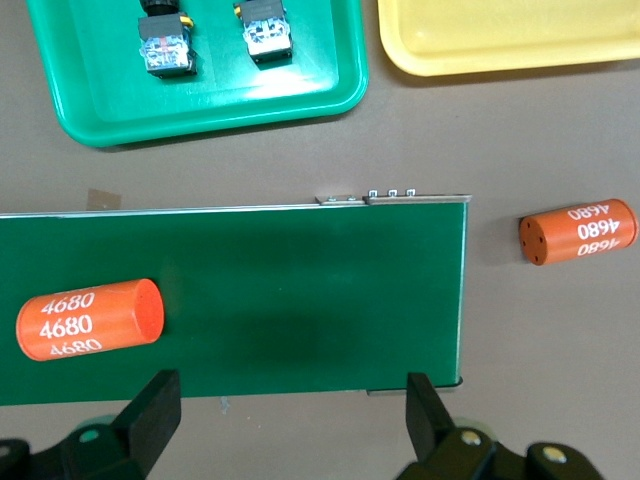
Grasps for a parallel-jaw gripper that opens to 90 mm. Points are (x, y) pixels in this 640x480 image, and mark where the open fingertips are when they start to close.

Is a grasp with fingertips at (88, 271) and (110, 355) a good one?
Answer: Yes

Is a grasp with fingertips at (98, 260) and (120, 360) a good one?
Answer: Yes

